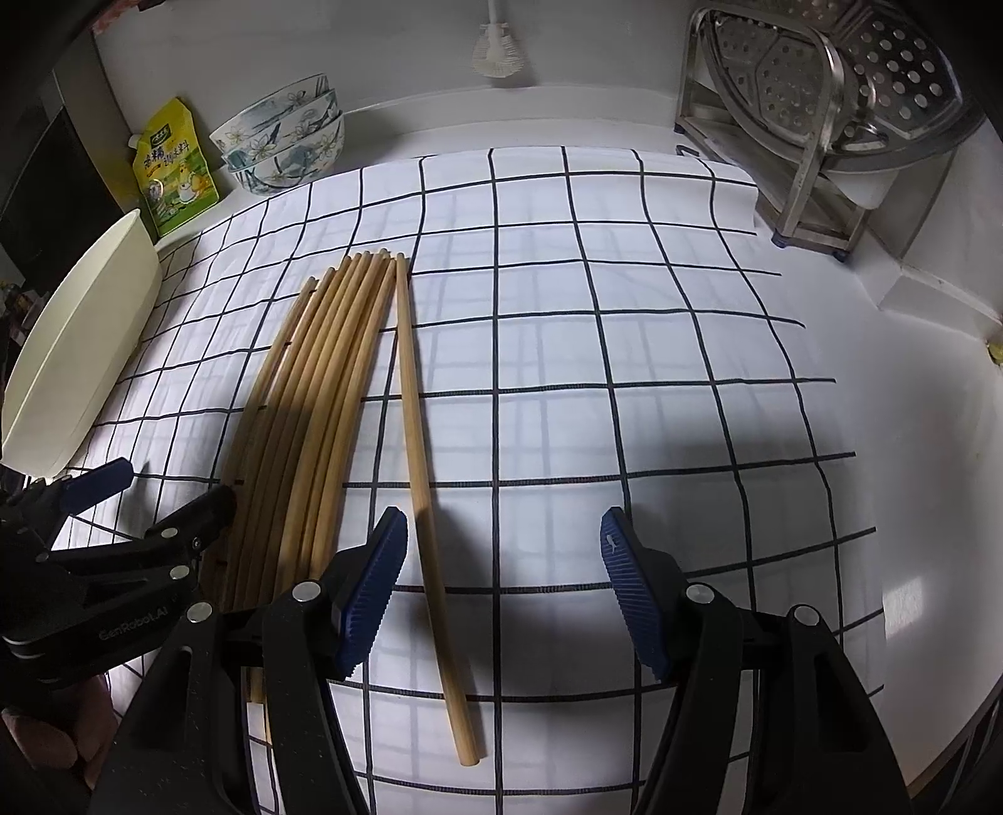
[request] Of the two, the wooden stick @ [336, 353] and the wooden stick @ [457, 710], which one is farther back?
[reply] The wooden stick @ [336, 353] is the farther one.
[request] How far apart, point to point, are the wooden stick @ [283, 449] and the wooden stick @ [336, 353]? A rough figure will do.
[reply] They're about 5 centimeters apart.
